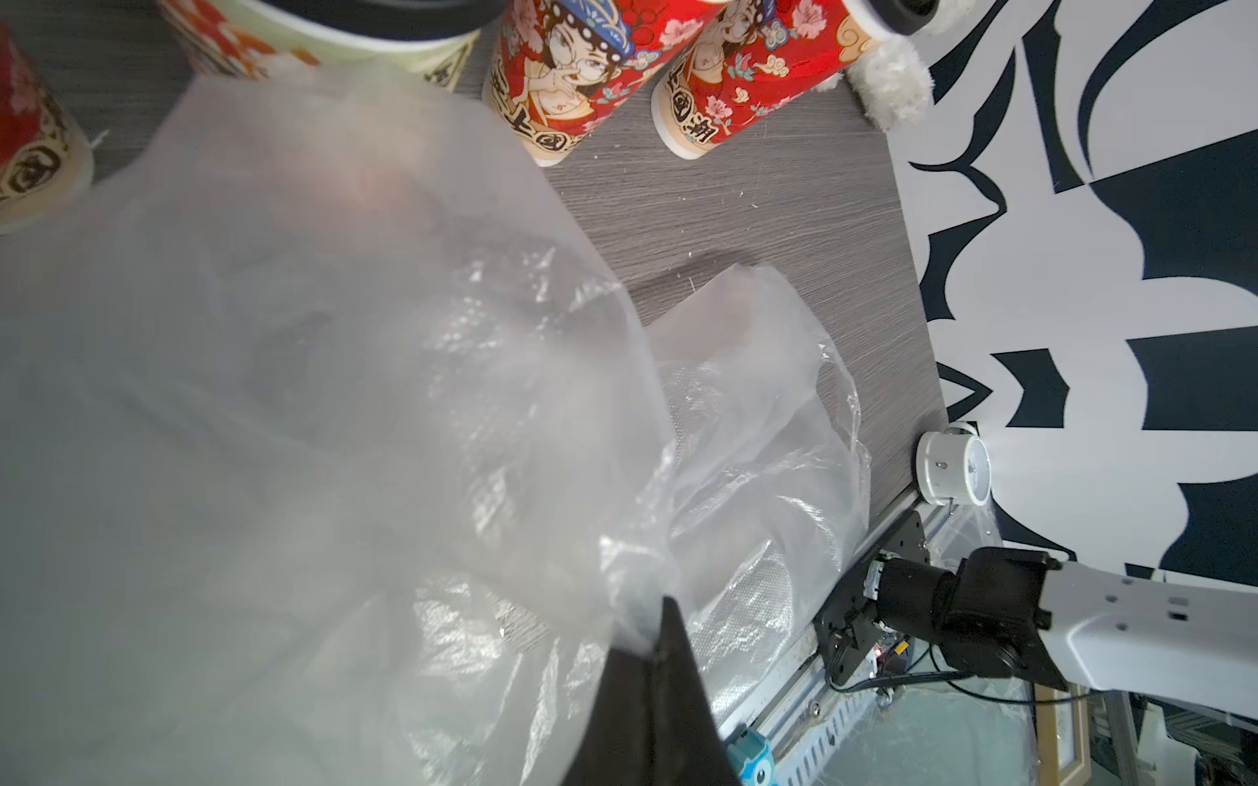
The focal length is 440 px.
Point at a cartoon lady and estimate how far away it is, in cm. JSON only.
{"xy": [587, 44], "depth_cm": 18.8}
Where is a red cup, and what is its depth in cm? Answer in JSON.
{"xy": [770, 47], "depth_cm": 24.9}
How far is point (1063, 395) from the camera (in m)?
0.54
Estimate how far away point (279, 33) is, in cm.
10.9
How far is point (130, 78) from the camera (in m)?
0.17
